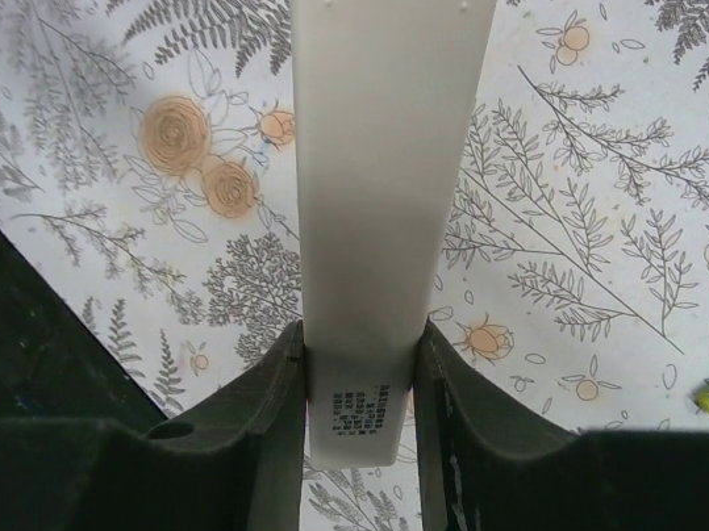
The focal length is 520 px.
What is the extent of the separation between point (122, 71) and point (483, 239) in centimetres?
20.1

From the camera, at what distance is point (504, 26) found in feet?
0.713

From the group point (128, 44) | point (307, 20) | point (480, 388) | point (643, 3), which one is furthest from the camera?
point (128, 44)

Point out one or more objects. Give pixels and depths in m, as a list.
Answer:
- remote control (390,143): 0.084 m

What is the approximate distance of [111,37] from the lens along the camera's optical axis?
26.7 cm

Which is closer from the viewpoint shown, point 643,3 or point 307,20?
point 307,20

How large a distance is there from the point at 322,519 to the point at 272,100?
0.209 metres

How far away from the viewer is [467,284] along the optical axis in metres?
0.231

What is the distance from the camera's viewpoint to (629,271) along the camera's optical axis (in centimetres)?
21.3

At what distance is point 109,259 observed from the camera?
279 mm

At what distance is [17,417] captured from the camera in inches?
12.05

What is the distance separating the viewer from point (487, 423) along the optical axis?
0.077 m

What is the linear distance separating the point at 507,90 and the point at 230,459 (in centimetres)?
20.2

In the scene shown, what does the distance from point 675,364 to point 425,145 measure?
18.7 cm

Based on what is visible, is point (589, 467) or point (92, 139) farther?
point (92, 139)

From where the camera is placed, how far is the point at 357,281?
0.353 feet

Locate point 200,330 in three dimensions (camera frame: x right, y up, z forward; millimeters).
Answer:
(-79, -34, 269)

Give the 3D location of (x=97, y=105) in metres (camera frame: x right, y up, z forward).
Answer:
(-0.134, 0.084, 0.273)
